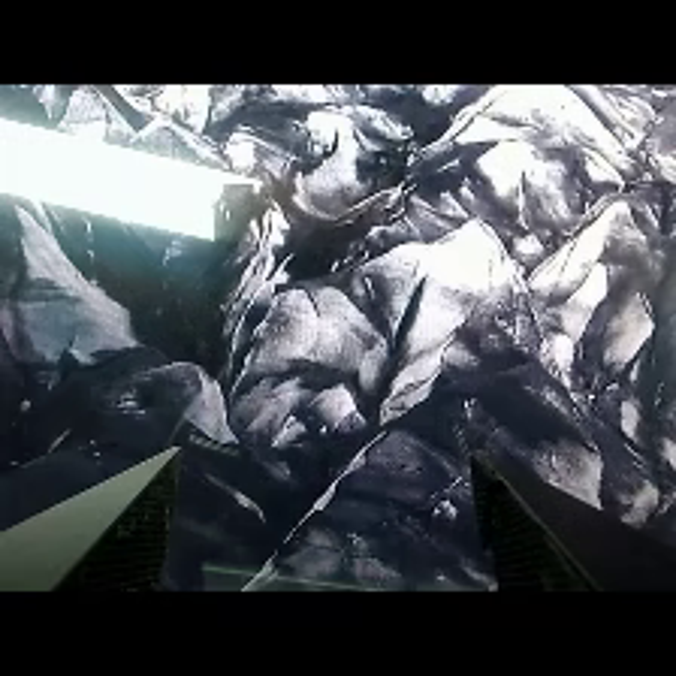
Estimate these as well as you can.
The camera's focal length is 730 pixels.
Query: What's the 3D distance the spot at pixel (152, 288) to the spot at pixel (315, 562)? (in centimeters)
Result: 16.0 centimeters
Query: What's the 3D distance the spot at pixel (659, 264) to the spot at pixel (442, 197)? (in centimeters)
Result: 9.9 centimeters
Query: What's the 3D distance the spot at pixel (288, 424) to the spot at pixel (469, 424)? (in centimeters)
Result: 8.4 centimeters
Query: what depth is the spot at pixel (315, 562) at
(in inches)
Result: 14.3 inches
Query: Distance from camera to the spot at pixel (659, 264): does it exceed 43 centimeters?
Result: No
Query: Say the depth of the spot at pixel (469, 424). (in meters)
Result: 0.338 meters
